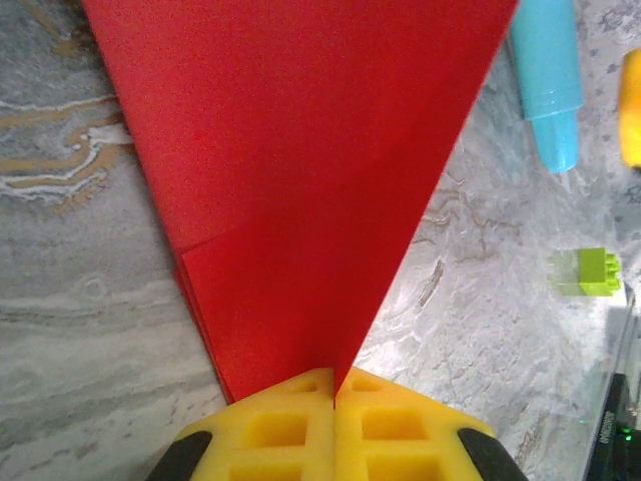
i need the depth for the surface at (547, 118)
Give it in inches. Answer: It's about 9.2 inches away.
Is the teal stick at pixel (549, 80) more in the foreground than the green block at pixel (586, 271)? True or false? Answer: True.
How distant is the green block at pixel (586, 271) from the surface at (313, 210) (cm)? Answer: About 32.1 centimeters, straight-line.
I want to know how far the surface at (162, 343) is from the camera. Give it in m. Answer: Approximately 0.074 meters.
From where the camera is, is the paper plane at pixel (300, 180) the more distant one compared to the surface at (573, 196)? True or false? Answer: False.
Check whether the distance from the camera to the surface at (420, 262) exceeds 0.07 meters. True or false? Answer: True.
